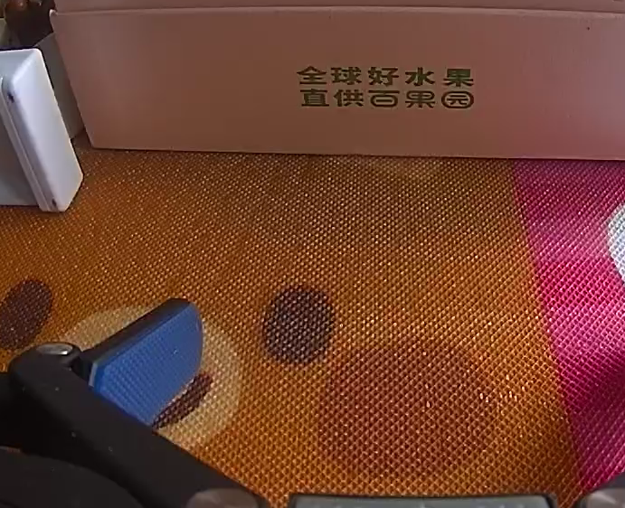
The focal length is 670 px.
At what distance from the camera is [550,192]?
18.5 centimetres

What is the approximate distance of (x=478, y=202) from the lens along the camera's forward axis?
0.185 m

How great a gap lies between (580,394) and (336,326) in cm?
5.9

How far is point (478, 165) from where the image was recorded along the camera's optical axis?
0.195 metres

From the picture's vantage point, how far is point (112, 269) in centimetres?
18.1

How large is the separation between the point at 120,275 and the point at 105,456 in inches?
4.44

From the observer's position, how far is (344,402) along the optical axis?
0.147 meters

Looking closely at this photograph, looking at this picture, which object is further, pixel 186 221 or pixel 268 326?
pixel 186 221

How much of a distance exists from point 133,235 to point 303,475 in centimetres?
8.8

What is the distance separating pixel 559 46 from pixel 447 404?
3.82 inches

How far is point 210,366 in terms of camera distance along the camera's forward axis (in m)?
0.157

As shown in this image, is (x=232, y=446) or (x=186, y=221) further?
(x=186, y=221)

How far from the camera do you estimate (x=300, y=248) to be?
0.181 meters

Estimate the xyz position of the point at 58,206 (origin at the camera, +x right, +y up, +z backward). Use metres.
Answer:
(-0.078, 0.012, -0.195)

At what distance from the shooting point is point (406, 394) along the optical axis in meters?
0.149

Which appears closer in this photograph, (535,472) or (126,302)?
(535,472)

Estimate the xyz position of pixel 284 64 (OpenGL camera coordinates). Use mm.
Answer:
(-8, 52, -182)

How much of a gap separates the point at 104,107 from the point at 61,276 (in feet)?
0.186

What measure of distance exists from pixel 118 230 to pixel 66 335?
0.126ft

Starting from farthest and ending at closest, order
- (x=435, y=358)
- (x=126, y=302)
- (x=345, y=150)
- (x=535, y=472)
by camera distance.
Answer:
(x=345, y=150) → (x=126, y=302) → (x=435, y=358) → (x=535, y=472)

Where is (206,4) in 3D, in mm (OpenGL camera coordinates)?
(-30, 66, -172)

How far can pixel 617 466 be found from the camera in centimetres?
12.7

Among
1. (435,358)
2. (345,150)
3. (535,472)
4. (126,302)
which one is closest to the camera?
(535,472)
